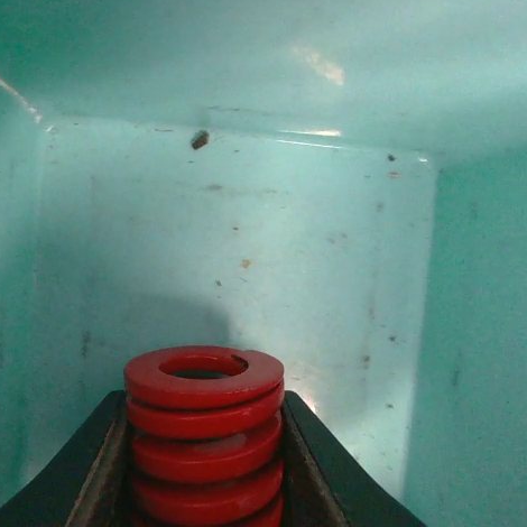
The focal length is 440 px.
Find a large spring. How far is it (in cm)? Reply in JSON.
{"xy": [207, 434], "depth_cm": 7.4}
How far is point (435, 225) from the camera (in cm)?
10.3
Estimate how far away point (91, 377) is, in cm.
9.8
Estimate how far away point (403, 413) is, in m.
0.11
